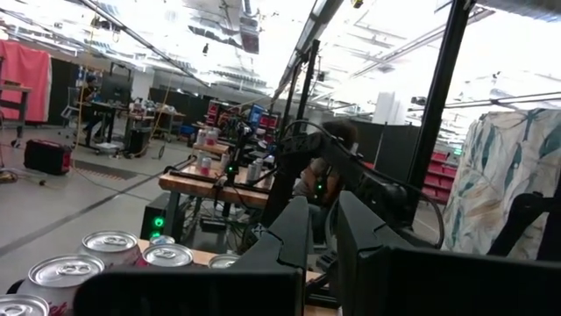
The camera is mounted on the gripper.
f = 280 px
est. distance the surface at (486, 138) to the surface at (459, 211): 0.69 metres
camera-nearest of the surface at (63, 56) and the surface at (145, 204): The surface at (145, 204)
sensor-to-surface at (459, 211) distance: 2.58 metres
